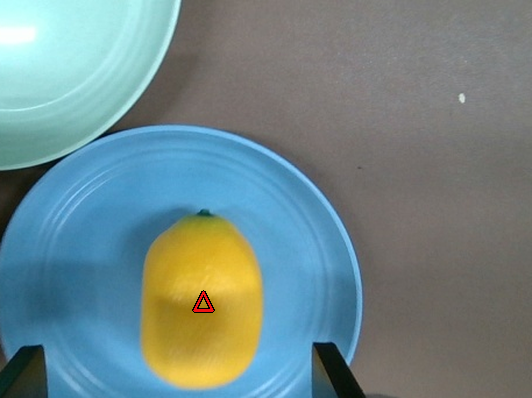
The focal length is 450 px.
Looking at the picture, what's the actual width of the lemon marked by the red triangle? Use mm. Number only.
58
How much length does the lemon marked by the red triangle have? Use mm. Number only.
86
